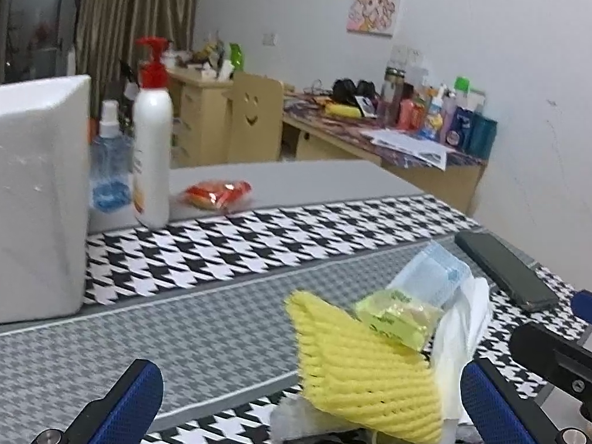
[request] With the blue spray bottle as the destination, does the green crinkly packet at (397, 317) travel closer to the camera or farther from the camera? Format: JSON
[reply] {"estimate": "farther"}
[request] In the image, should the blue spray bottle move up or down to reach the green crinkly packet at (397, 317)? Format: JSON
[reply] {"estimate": "down"}
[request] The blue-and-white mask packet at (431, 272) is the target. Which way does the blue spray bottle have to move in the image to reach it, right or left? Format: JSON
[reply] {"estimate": "right"}
